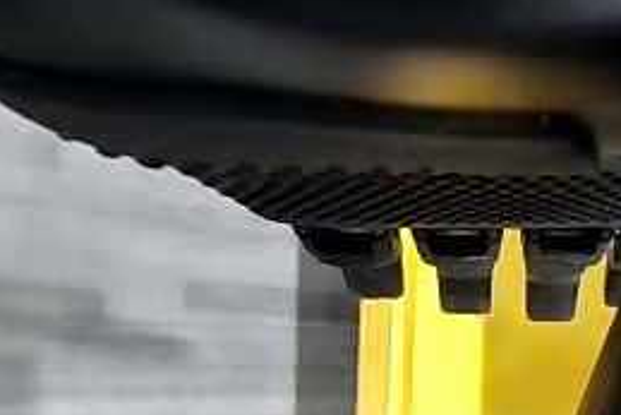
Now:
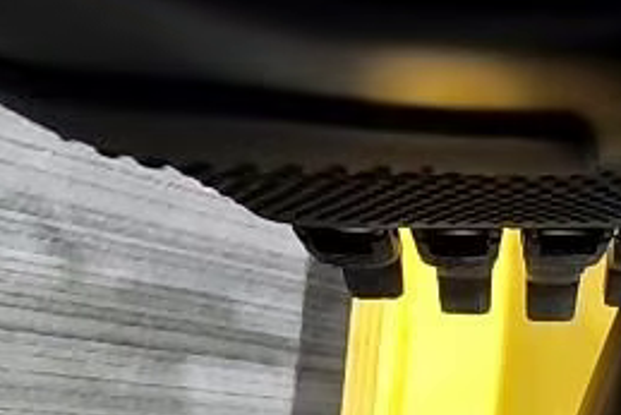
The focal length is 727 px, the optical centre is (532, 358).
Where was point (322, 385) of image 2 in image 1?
hidden
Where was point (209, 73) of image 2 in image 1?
on the gripper
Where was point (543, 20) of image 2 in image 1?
on the gripper
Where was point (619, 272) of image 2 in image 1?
on the gripper
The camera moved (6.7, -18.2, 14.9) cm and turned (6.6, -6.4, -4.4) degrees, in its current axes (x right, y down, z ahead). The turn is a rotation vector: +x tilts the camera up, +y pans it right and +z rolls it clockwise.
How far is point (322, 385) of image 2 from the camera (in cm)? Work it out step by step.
Match in image 1: hidden, so can't triangulate
Depth ~ 64.5 cm
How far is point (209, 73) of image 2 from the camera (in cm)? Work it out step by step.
Match in image 1: it moves with the camera, so can't triangulate
Depth ~ 5.5 cm
